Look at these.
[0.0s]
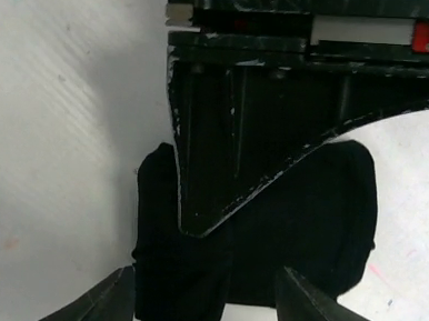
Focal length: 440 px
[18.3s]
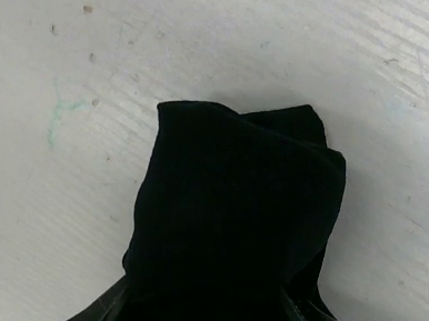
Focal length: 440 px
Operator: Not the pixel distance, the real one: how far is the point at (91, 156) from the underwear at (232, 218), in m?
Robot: 0.074
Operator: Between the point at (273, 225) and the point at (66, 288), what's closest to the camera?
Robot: point at (273, 225)
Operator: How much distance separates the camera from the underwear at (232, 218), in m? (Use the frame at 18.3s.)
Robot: 0.120
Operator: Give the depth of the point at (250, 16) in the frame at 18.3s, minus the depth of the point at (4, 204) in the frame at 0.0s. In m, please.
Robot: -0.055
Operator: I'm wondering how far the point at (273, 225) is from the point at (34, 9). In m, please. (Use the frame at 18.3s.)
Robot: 0.118
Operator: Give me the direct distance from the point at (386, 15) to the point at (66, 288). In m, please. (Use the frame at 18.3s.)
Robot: 0.160
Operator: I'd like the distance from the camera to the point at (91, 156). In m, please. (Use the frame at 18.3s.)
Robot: 0.169
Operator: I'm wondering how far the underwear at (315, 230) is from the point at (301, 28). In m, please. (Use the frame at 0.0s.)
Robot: 0.136
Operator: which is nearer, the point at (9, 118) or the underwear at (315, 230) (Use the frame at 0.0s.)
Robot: point at (9, 118)
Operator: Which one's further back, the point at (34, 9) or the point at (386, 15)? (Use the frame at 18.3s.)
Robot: point at (34, 9)
